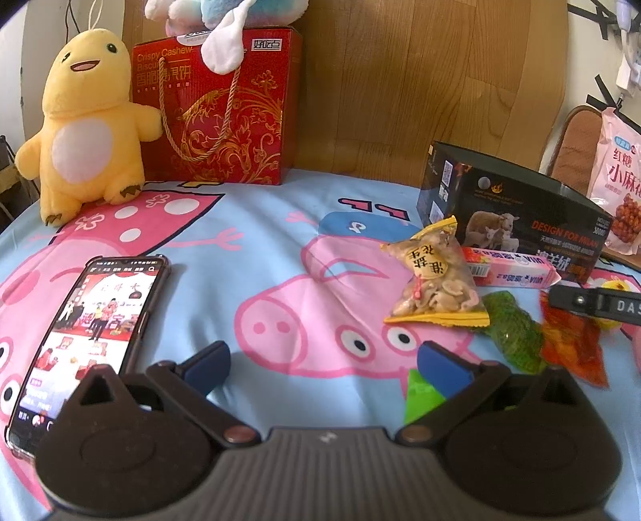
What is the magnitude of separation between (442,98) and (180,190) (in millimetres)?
371

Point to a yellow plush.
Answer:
(84,132)

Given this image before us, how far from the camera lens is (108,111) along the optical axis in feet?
0.689

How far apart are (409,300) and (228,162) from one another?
0.274m

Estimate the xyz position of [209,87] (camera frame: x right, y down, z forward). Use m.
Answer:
(-0.132, -0.210, 0.267)

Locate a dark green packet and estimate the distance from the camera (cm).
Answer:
(513, 333), 16.2 cm

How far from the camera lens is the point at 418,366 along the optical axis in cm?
13.5

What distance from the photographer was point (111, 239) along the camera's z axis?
0.712 feet

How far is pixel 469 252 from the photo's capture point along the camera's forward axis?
0.693 feet

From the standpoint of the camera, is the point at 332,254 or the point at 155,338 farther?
the point at 332,254

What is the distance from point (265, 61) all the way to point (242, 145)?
104 millimetres

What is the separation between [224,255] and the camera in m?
0.211

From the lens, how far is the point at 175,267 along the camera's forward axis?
0.638 ft

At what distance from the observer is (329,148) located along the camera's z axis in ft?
1.364

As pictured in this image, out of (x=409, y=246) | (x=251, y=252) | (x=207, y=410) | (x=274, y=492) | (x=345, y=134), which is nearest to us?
(x=274, y=492)

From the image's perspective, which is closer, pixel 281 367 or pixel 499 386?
pixel 499 386

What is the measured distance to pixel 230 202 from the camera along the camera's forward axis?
283mm

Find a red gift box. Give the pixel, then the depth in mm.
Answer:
[224, 108], 285 mm

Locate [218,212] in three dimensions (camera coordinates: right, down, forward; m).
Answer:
(-0.103, -0.060, 0.265)

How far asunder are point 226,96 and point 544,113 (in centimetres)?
45.8

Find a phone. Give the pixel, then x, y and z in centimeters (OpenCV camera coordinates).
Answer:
(88,329), at (-13.9, 3.1, 13.1)
